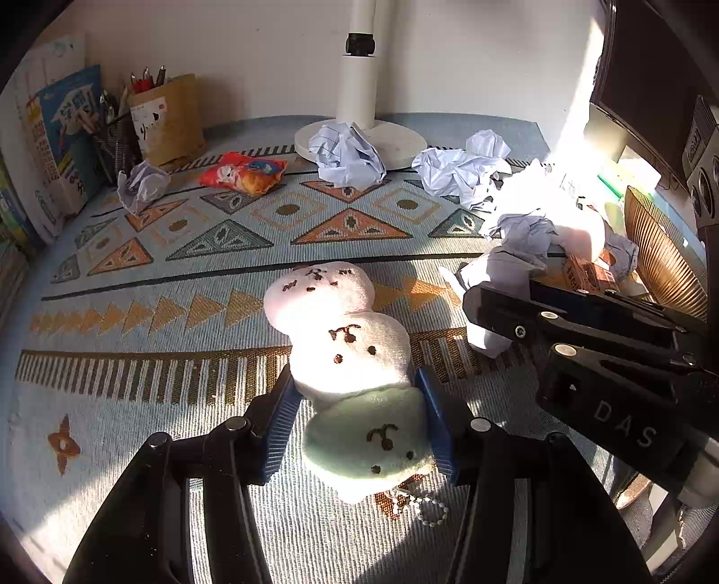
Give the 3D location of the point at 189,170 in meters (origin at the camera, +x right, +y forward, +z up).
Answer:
(-0.200, 0.261, 0.156)

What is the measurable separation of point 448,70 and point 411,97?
77 mm

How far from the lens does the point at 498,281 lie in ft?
0.432

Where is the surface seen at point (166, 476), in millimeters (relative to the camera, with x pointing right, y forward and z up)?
(-52, 50, -48)

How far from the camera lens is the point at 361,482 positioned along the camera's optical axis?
0.081 meters

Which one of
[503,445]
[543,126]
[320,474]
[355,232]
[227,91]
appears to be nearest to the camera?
[503,445]

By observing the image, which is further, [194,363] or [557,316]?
[194,363]

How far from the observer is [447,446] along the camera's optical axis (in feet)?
0.236

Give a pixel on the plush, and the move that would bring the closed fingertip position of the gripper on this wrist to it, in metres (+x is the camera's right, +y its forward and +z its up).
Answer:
(348, 351), offset (-0.003, -0.028, 0.016)

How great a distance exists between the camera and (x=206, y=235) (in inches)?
7.34

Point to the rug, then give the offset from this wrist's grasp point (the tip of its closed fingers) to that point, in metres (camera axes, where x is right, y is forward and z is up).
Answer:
(135, 404), offset (-0.119, -0.025, -0.022)

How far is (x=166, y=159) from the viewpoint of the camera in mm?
249

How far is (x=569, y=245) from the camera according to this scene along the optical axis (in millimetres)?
189

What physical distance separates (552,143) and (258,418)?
0.615m

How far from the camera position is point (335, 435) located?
0.284ft

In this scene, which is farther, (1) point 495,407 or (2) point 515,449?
(1) point 495,407

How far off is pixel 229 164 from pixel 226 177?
16mm

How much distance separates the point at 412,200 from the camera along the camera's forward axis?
22.5cm

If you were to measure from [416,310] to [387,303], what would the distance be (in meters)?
0.017
